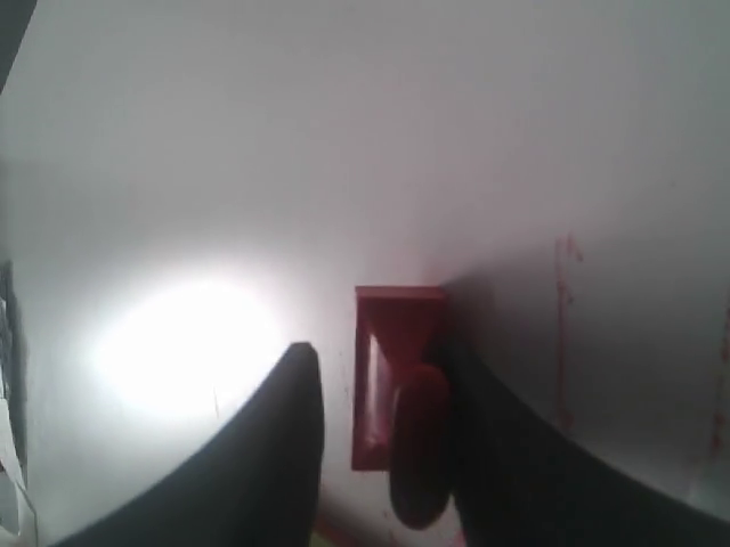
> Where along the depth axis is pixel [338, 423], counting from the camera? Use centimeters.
Approximately 16 centimeters.
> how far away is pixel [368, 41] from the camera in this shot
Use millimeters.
Approximately 155 millimeters.
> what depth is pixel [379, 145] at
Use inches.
Approximately 6 inches.
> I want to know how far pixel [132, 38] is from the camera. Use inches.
Approximately 11 inches.
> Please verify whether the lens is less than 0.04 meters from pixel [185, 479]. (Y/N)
N.
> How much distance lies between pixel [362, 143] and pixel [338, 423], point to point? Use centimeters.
Approximately 8 centimeters.
